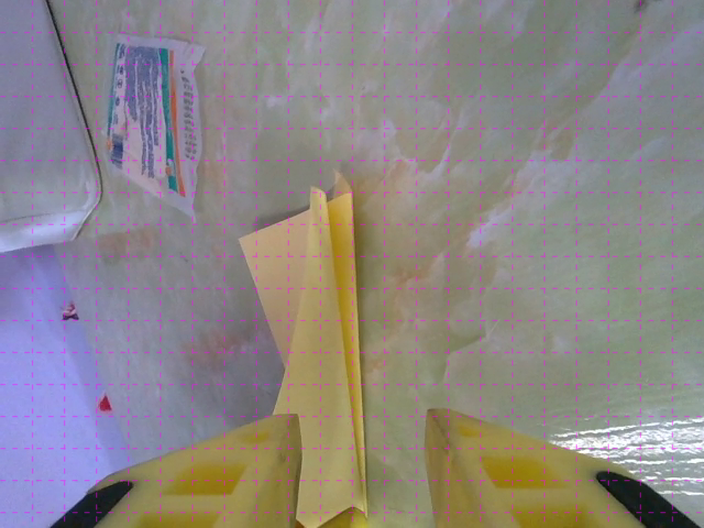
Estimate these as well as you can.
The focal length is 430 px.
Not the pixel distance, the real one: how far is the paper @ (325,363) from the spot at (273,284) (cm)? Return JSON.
{"result_cm": 5.1}

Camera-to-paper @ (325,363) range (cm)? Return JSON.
{"result_cm": 17.2}

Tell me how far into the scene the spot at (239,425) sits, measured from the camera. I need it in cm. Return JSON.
{"result_cm": 29.1}

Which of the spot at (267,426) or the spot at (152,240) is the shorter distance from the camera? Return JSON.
{"result": "spot at (267,426)"}

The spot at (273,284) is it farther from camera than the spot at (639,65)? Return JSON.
{"result": true}

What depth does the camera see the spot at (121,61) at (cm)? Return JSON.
{"result_cm": 27.5}

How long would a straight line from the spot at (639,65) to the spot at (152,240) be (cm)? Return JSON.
{"result_cm": 32.6}

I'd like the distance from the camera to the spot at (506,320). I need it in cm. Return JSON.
{"result_cm": 12.5}

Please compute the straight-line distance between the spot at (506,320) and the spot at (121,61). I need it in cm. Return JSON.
{"result_cm": 28.8}

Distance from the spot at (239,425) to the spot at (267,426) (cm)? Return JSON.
{"result_cm": 23.0}

